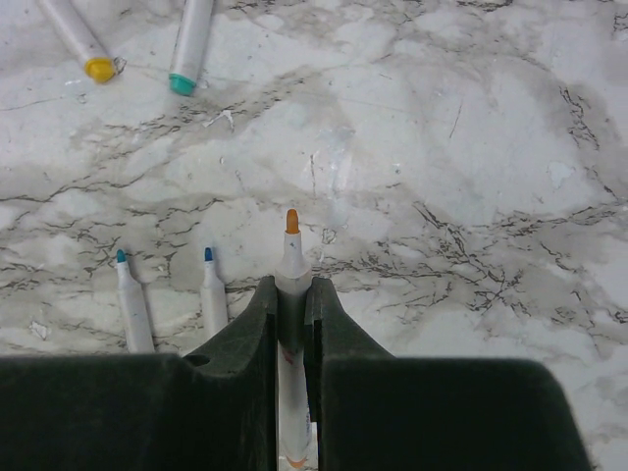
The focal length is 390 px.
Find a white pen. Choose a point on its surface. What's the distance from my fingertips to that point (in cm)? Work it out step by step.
Where the fingertips would meet: at (298, 284), depth: about 14.9 cm
White pen: at (130, 289), depth: about 19.7 cm
Forward = object depth - fingertip depth = 19.7 - 14.9 = 4.8 cm
Right of the fingertips: about -8.8 cm
Down from the fingertips: about 0.9 cm
Straight-line distance = sqrt(forward^2 + right^2 + down^2) = sqrt(4.8^2 + (-8.8)^2 + 0.9^2) = 10.1 cm
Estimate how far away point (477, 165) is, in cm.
21.4
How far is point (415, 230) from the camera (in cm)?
21.6
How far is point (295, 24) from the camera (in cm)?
19.6
